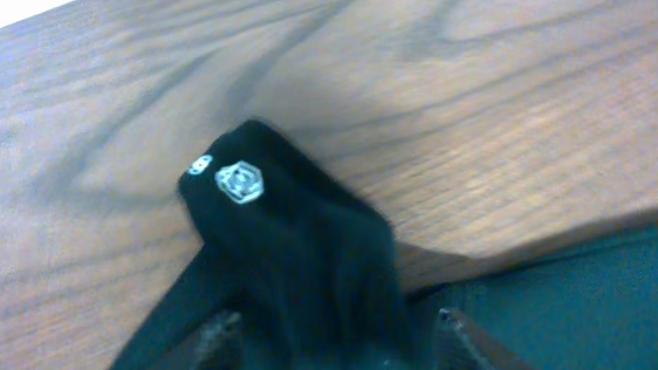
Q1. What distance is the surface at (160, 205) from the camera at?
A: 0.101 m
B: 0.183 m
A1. B

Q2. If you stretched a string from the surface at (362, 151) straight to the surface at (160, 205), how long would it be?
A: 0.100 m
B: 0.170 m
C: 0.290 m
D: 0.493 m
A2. A

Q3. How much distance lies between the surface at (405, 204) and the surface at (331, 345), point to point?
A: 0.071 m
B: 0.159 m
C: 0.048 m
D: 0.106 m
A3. A

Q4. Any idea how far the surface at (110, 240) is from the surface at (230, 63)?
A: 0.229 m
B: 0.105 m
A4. B

